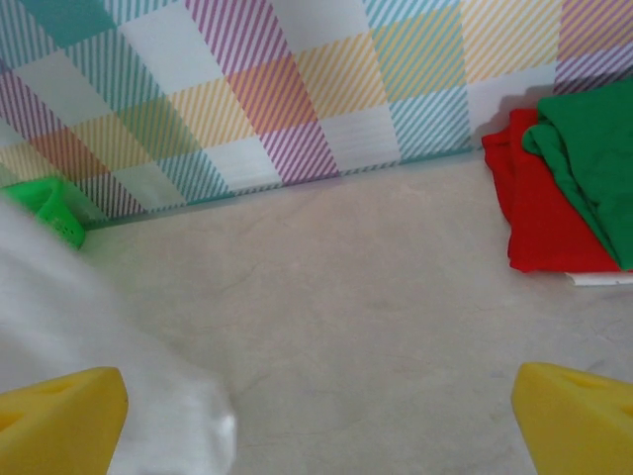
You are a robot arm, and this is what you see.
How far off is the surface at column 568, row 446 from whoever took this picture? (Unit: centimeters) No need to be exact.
It's roughly 7 centimeters from the lens.
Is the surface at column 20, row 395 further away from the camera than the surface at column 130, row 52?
no
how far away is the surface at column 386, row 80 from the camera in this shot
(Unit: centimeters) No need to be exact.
Depth: 44 centimeters.
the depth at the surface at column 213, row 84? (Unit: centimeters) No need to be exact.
Close to 47 centimeters.
